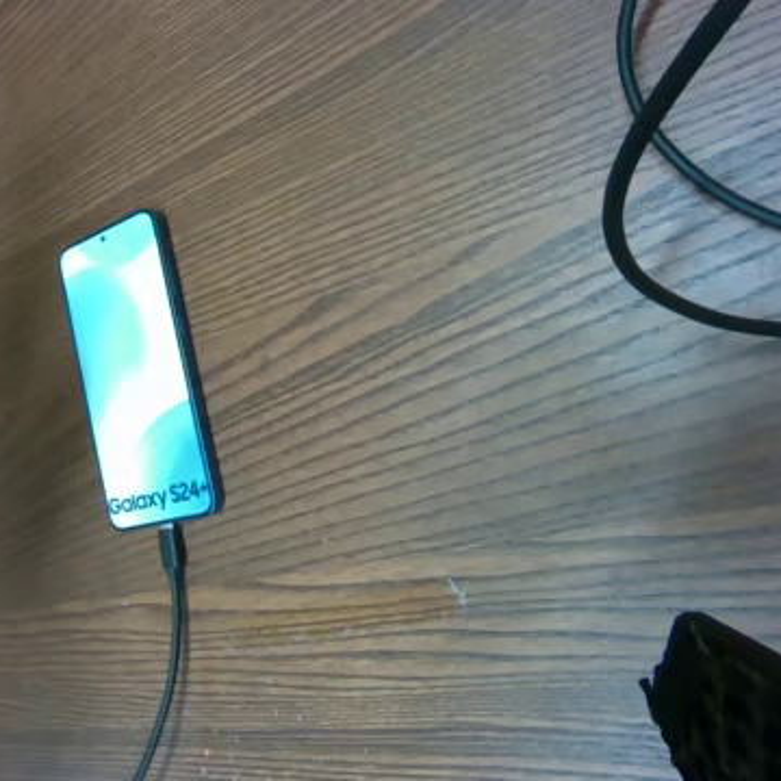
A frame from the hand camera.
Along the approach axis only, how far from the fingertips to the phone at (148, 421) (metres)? 0.250m in the pointing direction.
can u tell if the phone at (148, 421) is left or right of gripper It's left for the phone at (148, 421).
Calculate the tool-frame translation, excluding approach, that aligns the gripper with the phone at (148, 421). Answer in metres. The gripper should go 0.091m left and 0.095m down.
